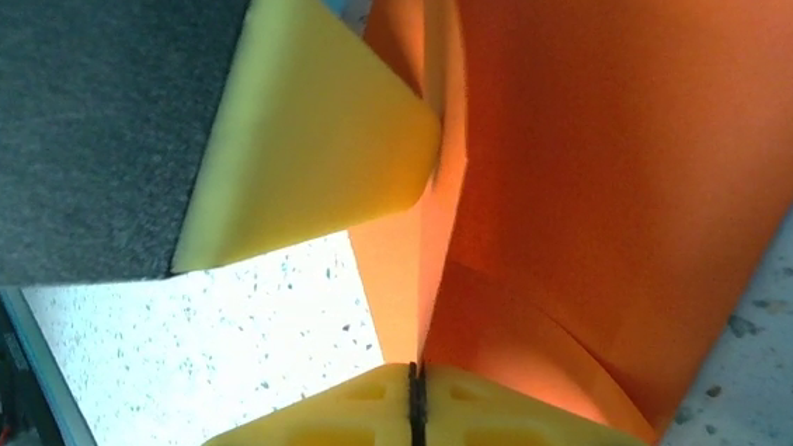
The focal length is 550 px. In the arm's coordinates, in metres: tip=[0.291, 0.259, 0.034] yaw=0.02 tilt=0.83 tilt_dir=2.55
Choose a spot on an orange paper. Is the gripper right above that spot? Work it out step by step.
Orange paper: at (622, 21)
Going straight down, the gripper lands at: (496, 356)
Error right in the image ≈ 0.026 m
Error up in the image ≈ 0.061 m
Image right, in the arm's axes = (cos(yaw), sin(yaw)) = (cos(0.02), sin(0.02)) = (1.000, 0.020)
Image up, in the arm's axes = (-sin(yaw), cos(yaw)) = (-0.020, 1.000)
Move = error right × image right + error up × image up = 0.026 × (1.000, 0.020) + 0.061 × (-0.020, 1.000) = (0.025, 0.062) m
Goal = tip + move = (0.291, 0.259) + (0.025, 0.062) = (0.316, 0.321) m
Length of the move = √(0.025² + 0.062²) = 0.067 m
Lined up (within 0.02 m)? 0.067 ≥ 0.02, so no
